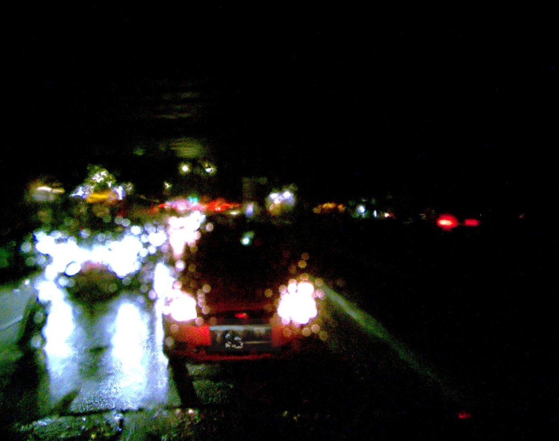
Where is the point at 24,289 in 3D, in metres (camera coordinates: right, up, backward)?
(-2.90, -0.77, -3.90)

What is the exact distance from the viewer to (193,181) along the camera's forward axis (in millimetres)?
76263

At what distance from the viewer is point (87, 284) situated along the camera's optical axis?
7.67m

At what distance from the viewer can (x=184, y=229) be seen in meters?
34.1

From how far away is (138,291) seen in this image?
26.8 ft

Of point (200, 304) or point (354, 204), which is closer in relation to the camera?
point (200, 304)

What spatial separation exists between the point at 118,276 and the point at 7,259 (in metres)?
4.18

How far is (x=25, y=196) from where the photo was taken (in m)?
19.5

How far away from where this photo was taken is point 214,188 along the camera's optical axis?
7021 cm

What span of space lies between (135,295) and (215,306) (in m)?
4.90

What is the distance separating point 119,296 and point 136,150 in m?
13.4

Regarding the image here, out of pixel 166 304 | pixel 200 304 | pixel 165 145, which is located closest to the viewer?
pixel 200 304

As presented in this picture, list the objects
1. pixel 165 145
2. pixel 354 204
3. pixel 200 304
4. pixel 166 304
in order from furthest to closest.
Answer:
pixel 354 204 → pixel 165 145 → pixel 166 304 → pixel 200 304

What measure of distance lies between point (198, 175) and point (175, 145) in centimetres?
5602

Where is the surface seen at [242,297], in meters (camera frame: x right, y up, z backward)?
(-0.41, -0.79, -3.77)

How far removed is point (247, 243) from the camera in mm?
5111

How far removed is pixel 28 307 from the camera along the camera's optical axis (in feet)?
12.8

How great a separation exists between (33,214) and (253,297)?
21766 mm

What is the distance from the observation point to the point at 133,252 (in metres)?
8.26

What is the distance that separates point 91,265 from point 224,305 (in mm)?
5508

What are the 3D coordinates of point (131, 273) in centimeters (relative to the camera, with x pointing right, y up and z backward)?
(-338, -120, -807)

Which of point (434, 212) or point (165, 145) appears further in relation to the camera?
point (434, 212)
